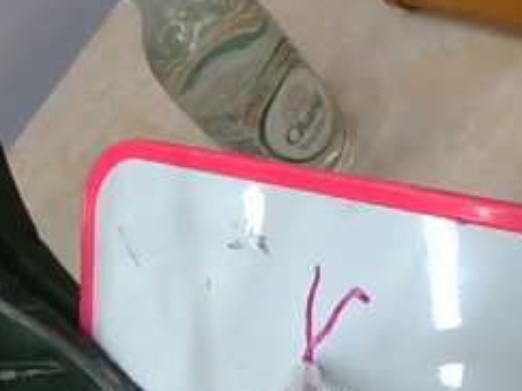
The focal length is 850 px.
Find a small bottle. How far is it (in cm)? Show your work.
Location: (222, 54)
Endpoints: (171, 98), (271, 20)
Size in pixels = sqrt((271 - 171)^2 + (98 - 20)^2) = 127 px
Real size: about 6.2 cm
Depth = focal length * real size / size in pixels = 850 * 6.2 / 127 = 41.5 cm
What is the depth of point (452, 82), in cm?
46.6
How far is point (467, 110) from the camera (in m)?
0.45
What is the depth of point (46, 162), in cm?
63.5
